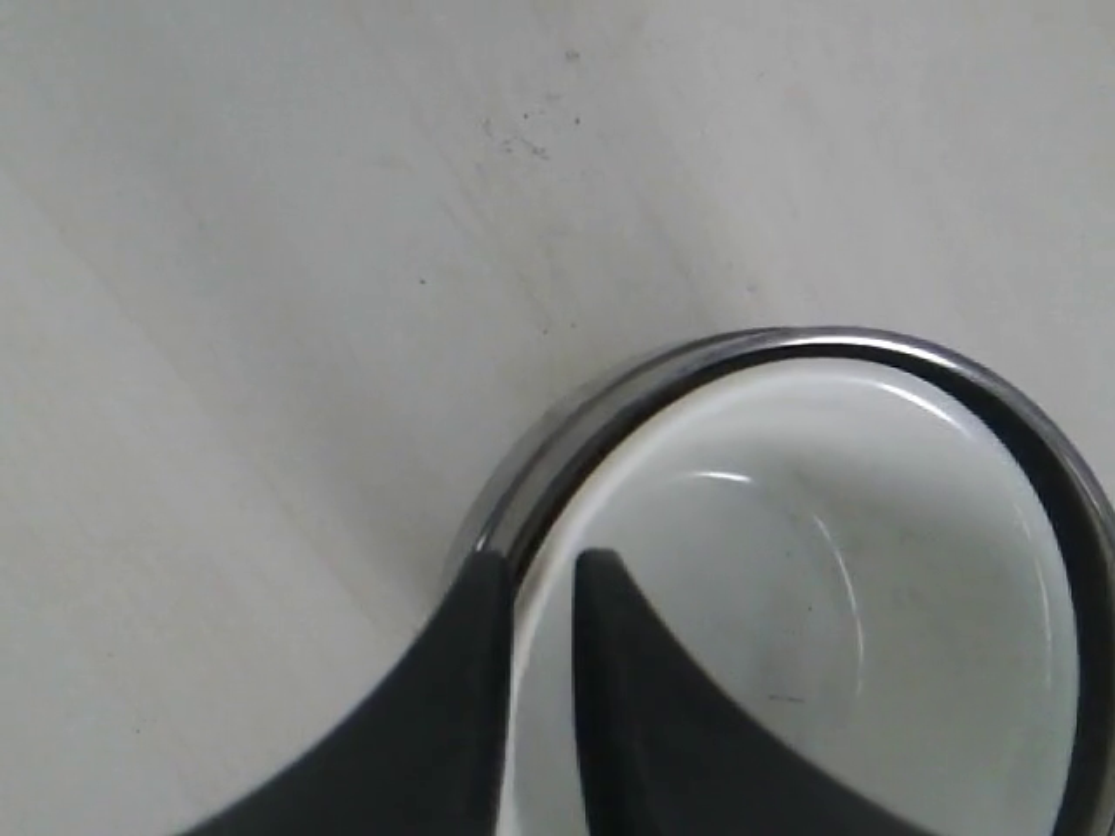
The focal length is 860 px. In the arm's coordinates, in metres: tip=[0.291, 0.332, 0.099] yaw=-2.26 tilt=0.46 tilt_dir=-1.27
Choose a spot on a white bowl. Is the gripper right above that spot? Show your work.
White bowl: pixel (830, 530)
Where the gripper would land: (442, 516)
Gap right in the image ≈ 0.089 m
Gap up in the image ≈ -0.002 m
Image right, in the arm's axes = (cos(yaw), sin(yaw)) = (cos(-2.26), sin(-2.26)) = (-0.636, -0.772)
Image up, in the arm's axes = (-sin(yaw), cos(yaw)) = (0.772, -0.636)
Move = gap right × image right + gap up × image up = 0.089 × (-0.636, -0.772) + (-0.002) × (0.772, -0.636) = (-0.058, -0.067) m
New position = tip + move = (0.291, 0.332) + (-0.058, -0.067) = (0.233, 0.265) m
Length of the move = √((-0.058)² + (-0.067)²) = 0.089 m
Lined up (within 0.02 m)? 0.089 ≥ 0.02, so no
